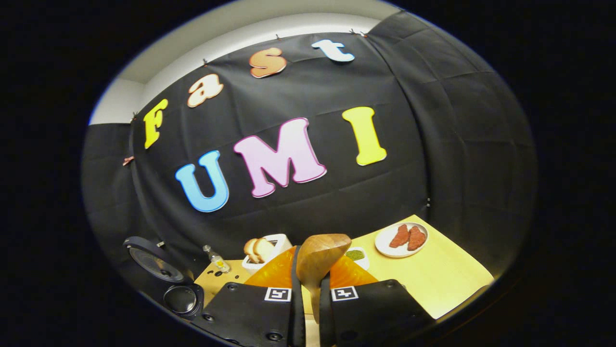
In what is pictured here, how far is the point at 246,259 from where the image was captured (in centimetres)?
42.7

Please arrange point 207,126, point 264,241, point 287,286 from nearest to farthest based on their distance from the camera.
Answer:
point 287,286
point 264,241
point 207,126

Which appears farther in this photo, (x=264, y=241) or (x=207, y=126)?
(x=207, y=126)

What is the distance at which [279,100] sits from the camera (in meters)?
0.653

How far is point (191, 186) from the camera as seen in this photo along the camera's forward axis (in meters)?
0.651

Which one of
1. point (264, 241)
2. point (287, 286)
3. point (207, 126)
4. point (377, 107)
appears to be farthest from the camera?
point (377, 107)

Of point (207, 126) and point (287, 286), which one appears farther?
point (207, 126)

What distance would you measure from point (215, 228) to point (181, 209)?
25.6 centimetres

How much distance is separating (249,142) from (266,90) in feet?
1.037

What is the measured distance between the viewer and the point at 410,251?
376 millimetres

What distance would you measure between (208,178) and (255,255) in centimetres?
49.1

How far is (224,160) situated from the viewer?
0.653m

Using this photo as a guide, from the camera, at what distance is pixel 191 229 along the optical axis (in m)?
0.675

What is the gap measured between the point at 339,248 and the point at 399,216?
2.880 ft

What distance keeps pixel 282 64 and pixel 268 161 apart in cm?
64.6

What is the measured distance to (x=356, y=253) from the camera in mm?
498

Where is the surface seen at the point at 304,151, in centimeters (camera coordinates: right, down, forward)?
(-1.9, -12.9, 68.4)

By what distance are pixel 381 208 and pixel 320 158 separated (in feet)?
1.445

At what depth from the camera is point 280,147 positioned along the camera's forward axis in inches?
26.35

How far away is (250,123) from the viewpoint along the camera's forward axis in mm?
644

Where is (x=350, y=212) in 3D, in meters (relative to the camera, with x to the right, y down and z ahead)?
(0.202, 0.197, 0.726)

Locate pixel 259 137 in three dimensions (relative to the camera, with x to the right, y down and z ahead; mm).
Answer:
(-225, -201, 654)

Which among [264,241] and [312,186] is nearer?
[264,241]
